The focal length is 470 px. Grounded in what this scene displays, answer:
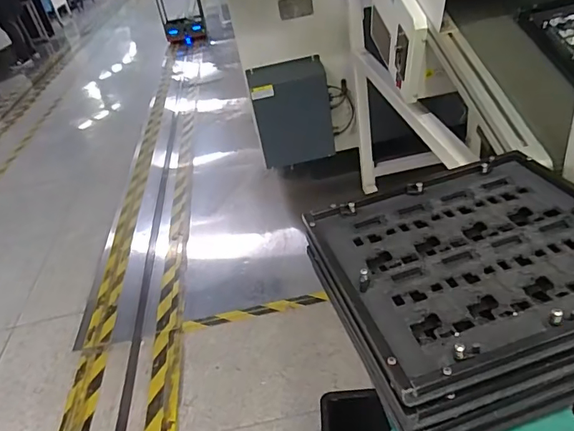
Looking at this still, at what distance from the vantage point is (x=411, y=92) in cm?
96.9

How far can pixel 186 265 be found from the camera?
5.790 ft

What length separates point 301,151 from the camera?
1.860 metres

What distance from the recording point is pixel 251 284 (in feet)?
5.316

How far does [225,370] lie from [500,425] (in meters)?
1.059

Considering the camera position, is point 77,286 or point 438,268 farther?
point 77,286

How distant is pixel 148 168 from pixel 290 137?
1.022 metres

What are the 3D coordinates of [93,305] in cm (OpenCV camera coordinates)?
(-69.3, 32.1, 167.3)

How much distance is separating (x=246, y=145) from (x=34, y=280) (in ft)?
4.011

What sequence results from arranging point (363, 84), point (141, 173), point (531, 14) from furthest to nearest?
point (141, 173), point (363, 84), point (531, 14)

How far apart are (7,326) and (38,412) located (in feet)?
1.475

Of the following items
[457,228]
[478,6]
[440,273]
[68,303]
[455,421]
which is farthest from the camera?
[68,303]

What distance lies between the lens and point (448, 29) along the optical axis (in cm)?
81.0

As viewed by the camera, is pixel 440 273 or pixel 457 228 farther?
pixel 457 228

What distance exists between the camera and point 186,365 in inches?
54.49

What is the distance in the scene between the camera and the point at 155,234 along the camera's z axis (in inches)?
77.95

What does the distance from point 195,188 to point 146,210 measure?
245 millimetres

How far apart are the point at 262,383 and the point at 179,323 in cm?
38.2

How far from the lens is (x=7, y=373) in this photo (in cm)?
147.8

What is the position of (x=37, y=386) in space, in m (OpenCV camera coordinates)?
(-0.763, 0.522, 1.427)

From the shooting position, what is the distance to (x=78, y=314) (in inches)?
64.64

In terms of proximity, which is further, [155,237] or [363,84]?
[155,237]

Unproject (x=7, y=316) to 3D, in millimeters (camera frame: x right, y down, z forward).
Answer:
(-1018, 367, 1696)
